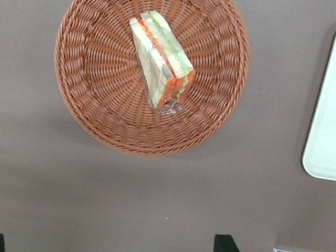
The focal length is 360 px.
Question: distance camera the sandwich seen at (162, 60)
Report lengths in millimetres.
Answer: 473

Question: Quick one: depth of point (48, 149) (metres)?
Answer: 0.612

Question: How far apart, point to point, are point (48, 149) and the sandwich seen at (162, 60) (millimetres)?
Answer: 279

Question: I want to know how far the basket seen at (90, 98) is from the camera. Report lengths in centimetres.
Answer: 57.7

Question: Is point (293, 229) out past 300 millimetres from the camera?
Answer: Yes.

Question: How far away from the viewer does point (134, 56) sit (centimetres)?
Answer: 57.4

